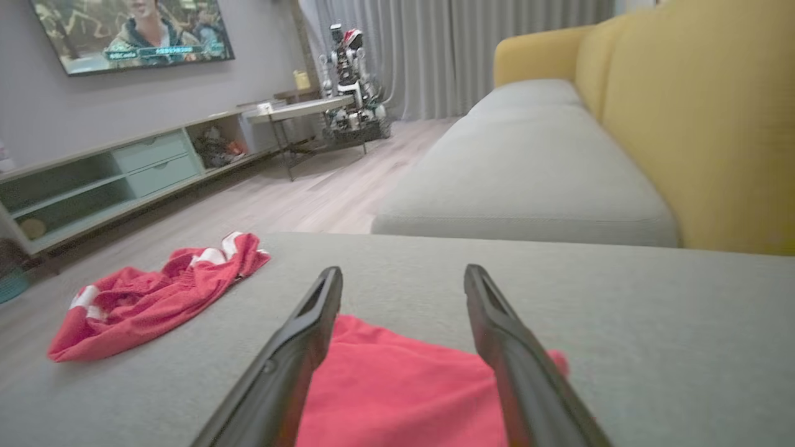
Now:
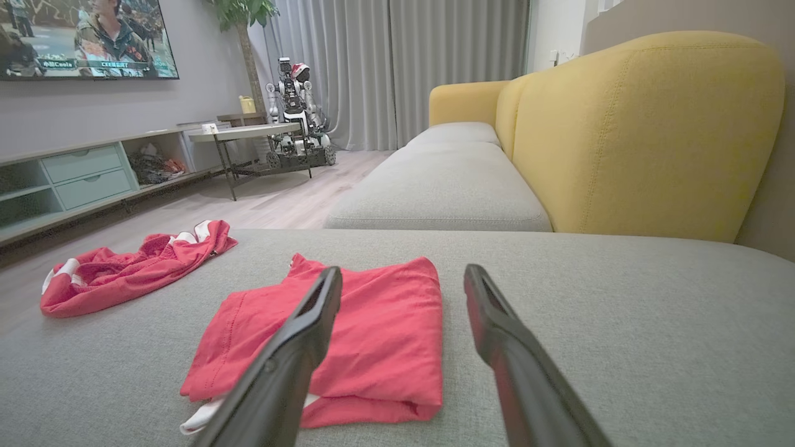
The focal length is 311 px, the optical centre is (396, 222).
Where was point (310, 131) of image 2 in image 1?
[365, 103]
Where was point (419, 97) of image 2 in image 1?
[482, 54]
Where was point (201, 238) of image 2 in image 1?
[228, 256]
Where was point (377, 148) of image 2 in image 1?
[435, 115]
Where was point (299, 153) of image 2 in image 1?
[354, 127]
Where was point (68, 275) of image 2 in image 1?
[84, 308]
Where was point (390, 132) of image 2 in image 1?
[450, 97]
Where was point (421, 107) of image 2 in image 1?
[484, 66]
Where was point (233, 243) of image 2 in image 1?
[265, 259]
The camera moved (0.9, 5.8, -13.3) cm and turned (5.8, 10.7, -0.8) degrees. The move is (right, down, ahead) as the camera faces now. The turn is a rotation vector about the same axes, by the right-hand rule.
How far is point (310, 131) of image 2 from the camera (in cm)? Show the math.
In image 1: (365, 103)
Lens distortion: small
Corrected for the turn = (365, 103) rotated by (-5.8, -10.7, 0.8) degrees = (308, 134)
Shift in y = 134 - 131 = 3 px, too small to triangulate
Estimated depth ≈ 293.9 cm
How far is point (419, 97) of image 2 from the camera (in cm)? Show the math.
In image 1: (482, 54)
Lens distortion: small
Corrected for the turn = (482, 54) rotated by (-5.8, -10.7, 0.8) degrees = (421, 98)
Shift in x = 421 - 419 = 2 px, too small to triangulate
Estimated depth ≈ 344.4 cm
